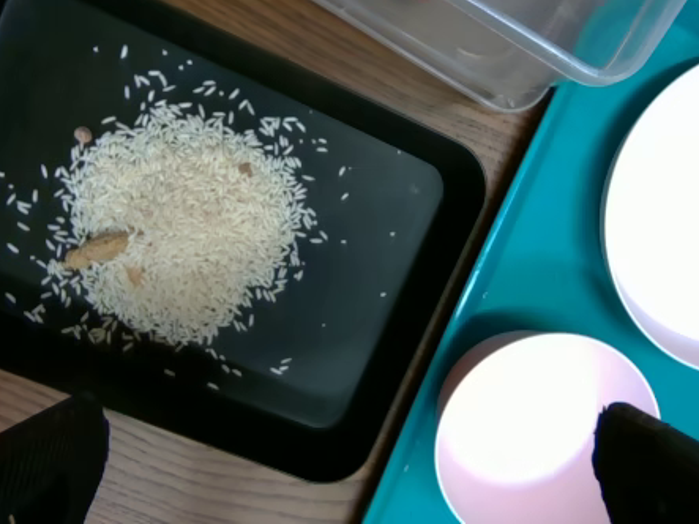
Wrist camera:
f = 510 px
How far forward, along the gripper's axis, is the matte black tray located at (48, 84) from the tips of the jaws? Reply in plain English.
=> Moving straight along its axis, the tool tip reaches the level of the matte black tray located at (48, 84) after 0.200 meters.
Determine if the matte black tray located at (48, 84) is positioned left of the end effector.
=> Yes.
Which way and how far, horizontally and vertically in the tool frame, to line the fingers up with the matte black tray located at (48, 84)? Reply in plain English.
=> To center the matte black tray located at (48, 84) on the tool axis, the gripper moves 0.157 meters left and 0.029 meters up.
